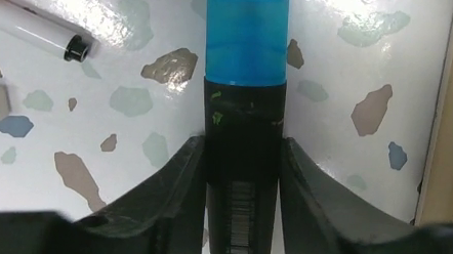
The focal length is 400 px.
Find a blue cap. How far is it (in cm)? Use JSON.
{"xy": [246, 9], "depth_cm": 11.9}
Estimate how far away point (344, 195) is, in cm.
9.1
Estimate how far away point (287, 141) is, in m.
0.14
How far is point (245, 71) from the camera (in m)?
0.12
